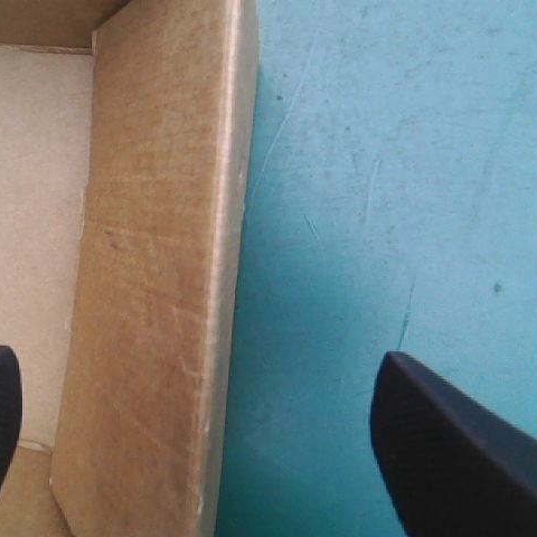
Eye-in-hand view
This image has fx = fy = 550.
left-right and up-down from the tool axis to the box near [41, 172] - left by 7cm, up by 1cm
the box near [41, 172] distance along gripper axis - 15cm
